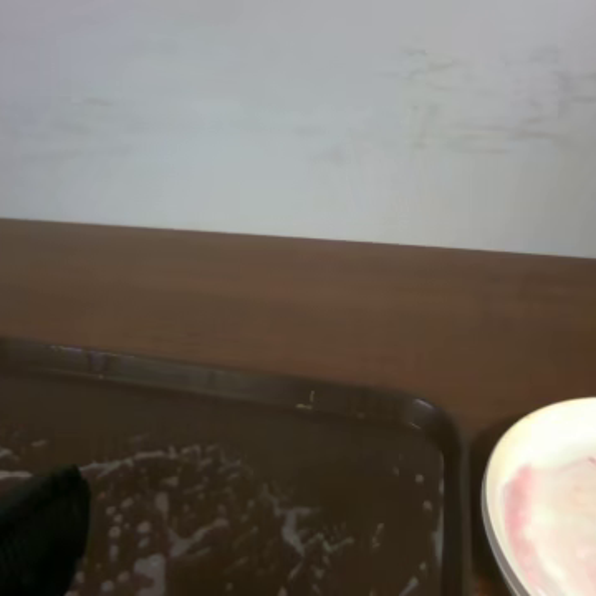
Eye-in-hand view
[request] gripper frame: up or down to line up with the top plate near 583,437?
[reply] down
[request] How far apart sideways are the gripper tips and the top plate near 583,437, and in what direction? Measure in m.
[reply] 0.152 to the right
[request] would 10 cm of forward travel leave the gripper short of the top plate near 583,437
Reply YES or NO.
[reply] YES
